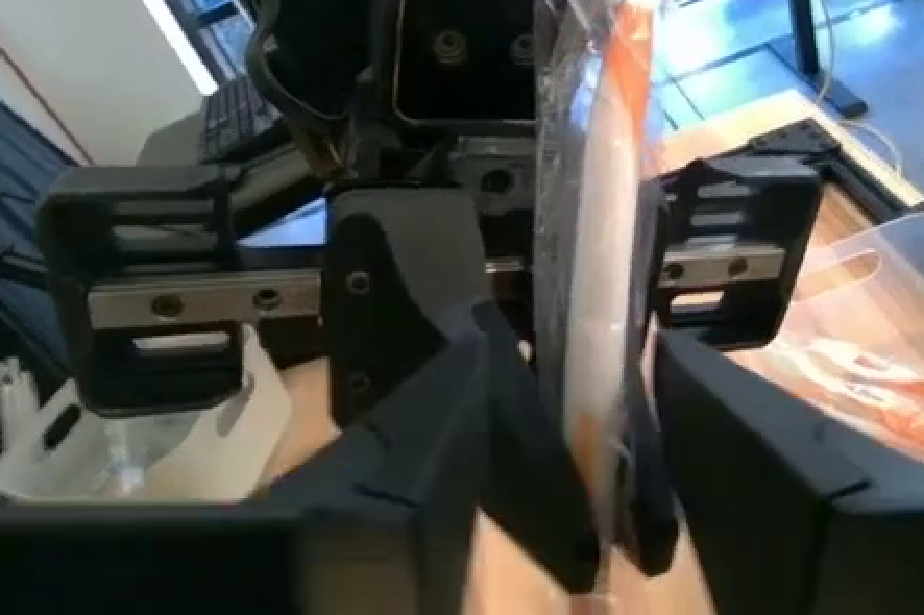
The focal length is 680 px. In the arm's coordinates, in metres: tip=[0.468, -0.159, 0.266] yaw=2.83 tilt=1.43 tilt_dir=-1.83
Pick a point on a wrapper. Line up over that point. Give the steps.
Wrapper: at (591, 178)
Spot straight below the gripper: (580, 354)
Offset right in the image ≈ 0.010 m
Offset up in the image ≈ 0.000 m
Image right, in the arm's axes = (cos(yaw), sin(yaw)) = (cos(2.83), sin(2.83)) = (-0.952, 0.307)
Image up, in the arm's axes = (-sin(yaw), cos(yaw)) = (-0.307, -0.952)
Move = offset right × image right + offset up × image up = 0.010 × (-0.952, 0.307) + 0.000 × (-0.307, -0.952) = (-0.010, 0.003) m
New position = tip + move = (0.468, -0.159) + (-0.010, 0.003) = (0.458, -0.156) m
Length of the move = √((-0.010)² + 0.003²) = 0.010 m
Already lined up (within 0.02 m)? 0.010 < 0.02, so yes
